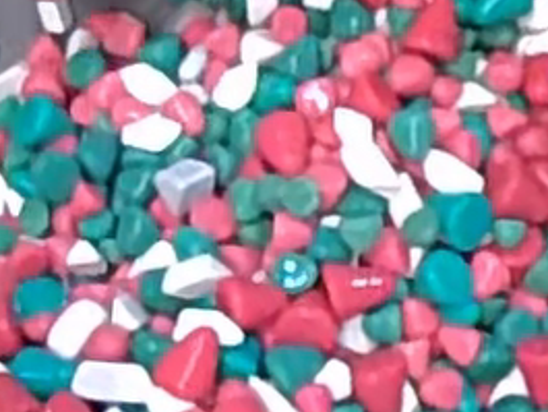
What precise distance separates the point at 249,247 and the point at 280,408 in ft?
0.146

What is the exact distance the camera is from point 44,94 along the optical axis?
1.161 ft

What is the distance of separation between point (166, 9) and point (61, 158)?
0.203 feet

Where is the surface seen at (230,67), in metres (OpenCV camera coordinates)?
(-0.011, -0.036, 0.355)

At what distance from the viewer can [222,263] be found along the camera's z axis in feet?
1.070

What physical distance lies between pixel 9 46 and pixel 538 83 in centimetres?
14.2

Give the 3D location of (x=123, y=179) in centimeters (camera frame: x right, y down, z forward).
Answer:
(-3.8, -0.7, 34.8)

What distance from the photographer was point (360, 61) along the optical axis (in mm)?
352

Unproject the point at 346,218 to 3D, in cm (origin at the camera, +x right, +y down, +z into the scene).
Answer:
(1.7, 0.3, 33.2)

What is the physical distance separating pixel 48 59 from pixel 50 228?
5.1cm

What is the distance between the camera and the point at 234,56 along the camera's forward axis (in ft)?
1.165

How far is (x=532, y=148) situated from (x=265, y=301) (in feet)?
0.273

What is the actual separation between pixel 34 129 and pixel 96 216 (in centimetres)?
3.0

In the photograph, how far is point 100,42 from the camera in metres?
0.368

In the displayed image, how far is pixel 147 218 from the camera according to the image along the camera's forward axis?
0.340 metres

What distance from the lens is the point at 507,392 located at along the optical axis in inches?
13.16

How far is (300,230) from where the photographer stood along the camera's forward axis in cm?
32.6

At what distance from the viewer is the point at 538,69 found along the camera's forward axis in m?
0.356
